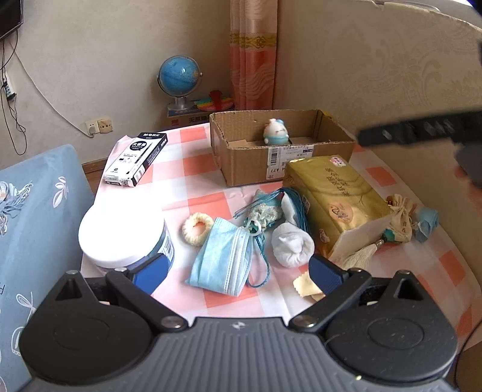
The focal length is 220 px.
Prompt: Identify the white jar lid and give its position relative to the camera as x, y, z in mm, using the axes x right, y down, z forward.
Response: (-119, 33, 195)

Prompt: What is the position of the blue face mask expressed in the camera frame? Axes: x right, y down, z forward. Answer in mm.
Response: (-17, 64, 221)

